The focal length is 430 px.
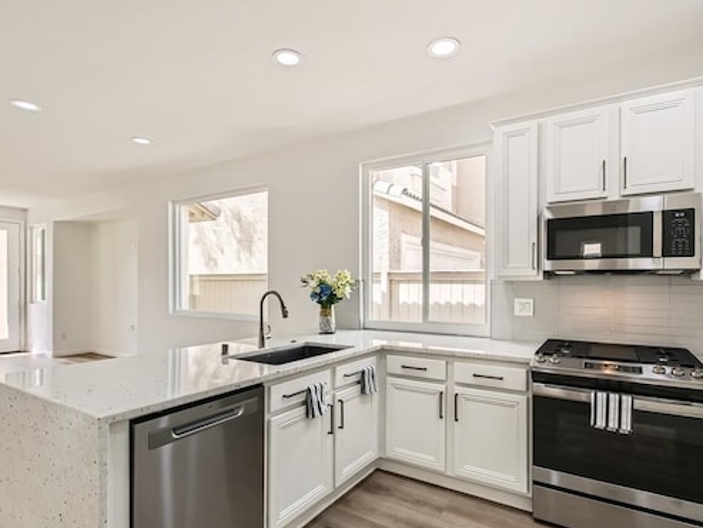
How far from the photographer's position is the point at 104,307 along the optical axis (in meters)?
7.15

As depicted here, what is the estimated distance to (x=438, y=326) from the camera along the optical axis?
3.40m

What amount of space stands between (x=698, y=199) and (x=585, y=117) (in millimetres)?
736

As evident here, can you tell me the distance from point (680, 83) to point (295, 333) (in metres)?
3.21

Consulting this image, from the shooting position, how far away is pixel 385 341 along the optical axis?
2.99 meters

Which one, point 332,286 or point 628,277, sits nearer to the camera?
point 628,277

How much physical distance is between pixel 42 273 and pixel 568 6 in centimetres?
822

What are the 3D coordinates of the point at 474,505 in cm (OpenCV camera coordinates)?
(73, 144, 252)

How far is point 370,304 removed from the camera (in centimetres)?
377

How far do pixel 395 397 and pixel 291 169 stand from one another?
8.05 feet

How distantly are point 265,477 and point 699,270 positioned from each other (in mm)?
2417

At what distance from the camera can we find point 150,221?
553cm

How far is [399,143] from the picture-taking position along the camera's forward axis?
361cm

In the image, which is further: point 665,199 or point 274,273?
point 274,273

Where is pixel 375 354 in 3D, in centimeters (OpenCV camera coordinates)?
(16, 61, 286)

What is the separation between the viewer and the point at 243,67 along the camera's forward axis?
2.74m

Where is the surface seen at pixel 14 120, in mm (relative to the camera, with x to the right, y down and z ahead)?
(-2723, -1155, 3556)

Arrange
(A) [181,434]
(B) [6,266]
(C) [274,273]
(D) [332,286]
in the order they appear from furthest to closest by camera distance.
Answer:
(B) [6,266] > (C) [274,273] > (D) [332,286] > (A) [181,434]

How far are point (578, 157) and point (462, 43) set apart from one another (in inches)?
37.0

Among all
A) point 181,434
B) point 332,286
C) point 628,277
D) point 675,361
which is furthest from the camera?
point 332,286

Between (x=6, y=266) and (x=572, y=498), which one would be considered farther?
(x=6, y=266)

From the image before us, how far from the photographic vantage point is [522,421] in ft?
7.93

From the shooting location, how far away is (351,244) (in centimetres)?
381
